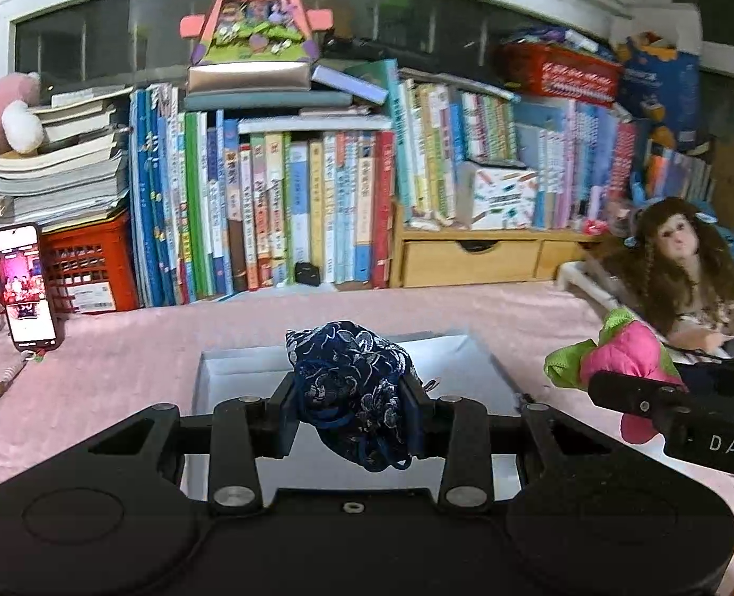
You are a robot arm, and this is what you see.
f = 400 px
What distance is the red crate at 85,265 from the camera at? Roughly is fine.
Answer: 425 millimetres
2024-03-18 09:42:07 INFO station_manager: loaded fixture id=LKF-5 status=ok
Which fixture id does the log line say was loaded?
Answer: LKF-5
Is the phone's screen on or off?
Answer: The phone's screen is on.
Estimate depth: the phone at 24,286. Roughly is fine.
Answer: 351 millimetres
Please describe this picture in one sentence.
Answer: A black gripper is around a dark blue floral cloth item above a shallow white tray on a pink-covered surface, with books, red baskets, a doll and a lit phone around it.
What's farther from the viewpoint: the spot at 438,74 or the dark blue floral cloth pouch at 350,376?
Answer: The spot at 438,74
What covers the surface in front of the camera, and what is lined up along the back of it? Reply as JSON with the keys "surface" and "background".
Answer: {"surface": "pink cloth", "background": "rows of books"}
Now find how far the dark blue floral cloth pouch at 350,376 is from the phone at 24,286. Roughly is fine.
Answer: 469 millimetres
